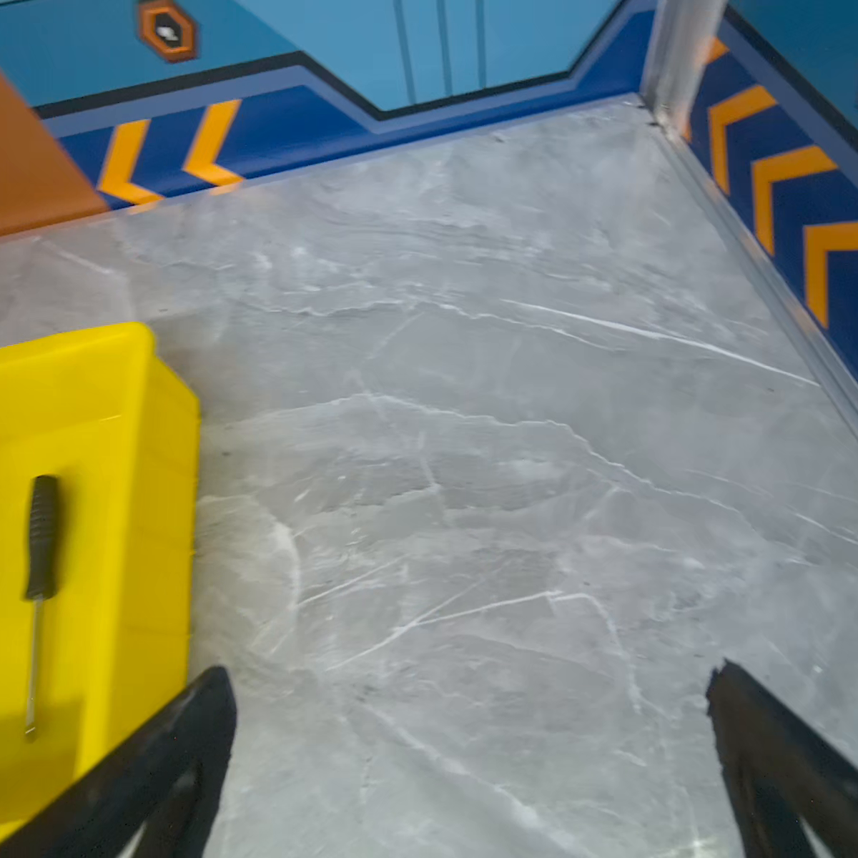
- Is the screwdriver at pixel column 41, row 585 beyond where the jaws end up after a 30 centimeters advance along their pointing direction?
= No.
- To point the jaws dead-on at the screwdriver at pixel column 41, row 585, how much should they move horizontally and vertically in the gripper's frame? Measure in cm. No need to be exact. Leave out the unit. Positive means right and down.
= (-26, 12)
